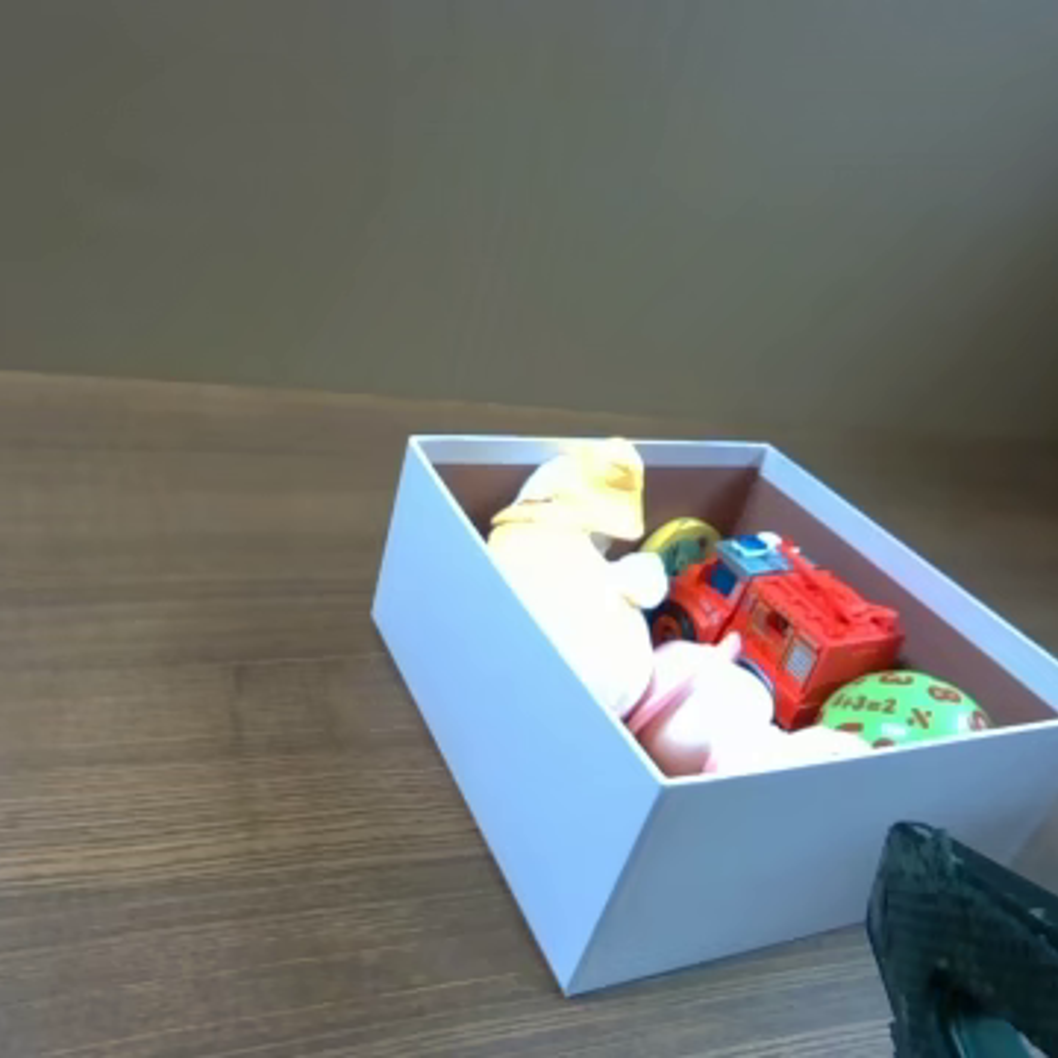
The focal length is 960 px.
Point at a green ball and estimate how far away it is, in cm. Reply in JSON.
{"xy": [897, 706], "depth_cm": 33.4}
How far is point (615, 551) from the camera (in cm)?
39.5
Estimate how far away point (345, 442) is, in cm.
58.4
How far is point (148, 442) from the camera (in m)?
0.535
